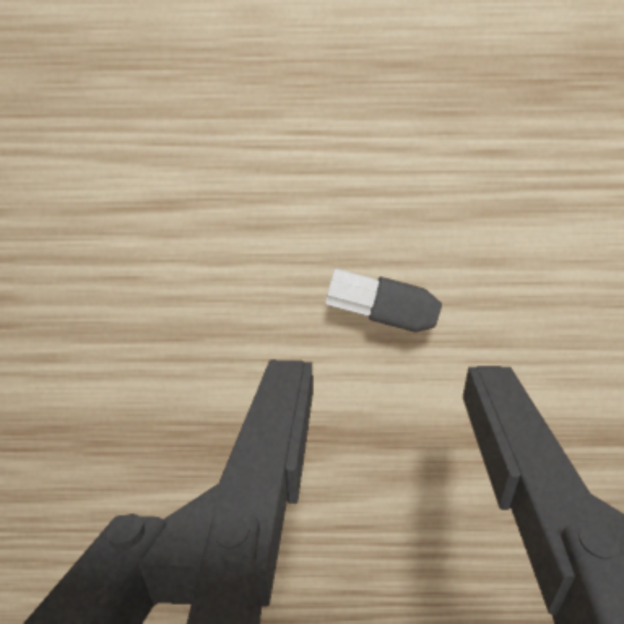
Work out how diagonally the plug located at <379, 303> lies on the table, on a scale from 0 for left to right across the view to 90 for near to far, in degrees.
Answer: 14°
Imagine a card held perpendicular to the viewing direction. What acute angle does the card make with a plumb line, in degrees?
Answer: 79°
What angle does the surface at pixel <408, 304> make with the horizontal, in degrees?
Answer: 1°
